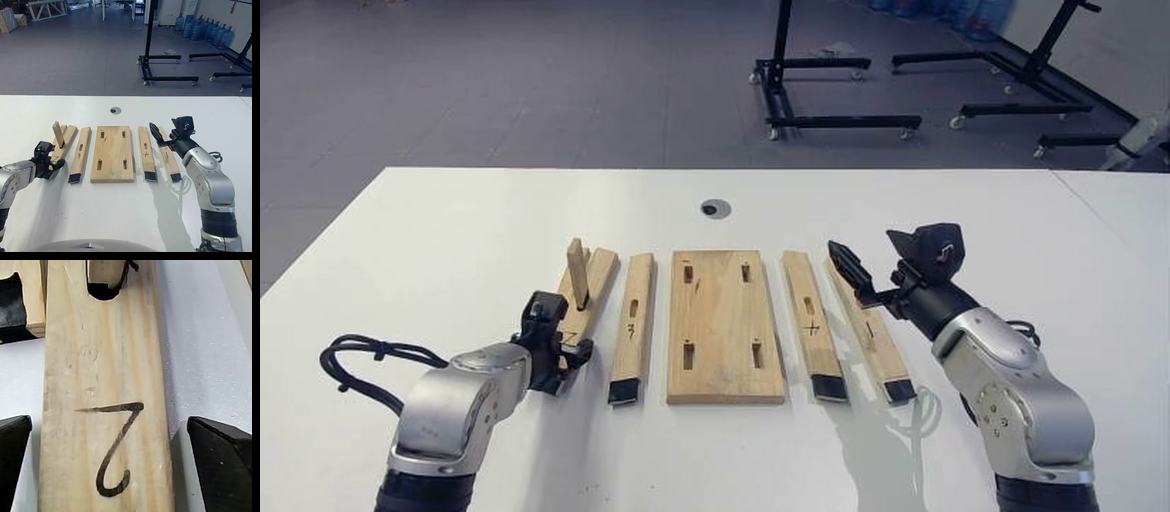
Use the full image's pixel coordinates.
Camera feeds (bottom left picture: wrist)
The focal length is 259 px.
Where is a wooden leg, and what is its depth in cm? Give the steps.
Position in the image: (97, 366)
Edge pixels: (43, 383), (163, 383)
Span in pixels = 163 - 43 = 120 px
True span ≈ 4.3 cm
Distance = focal length × true span / span in pixels = 259 × 4.3 / 120 = 9.3 cm
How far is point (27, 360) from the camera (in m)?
0.118
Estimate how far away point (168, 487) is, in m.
0.084
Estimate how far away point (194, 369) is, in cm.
11.4
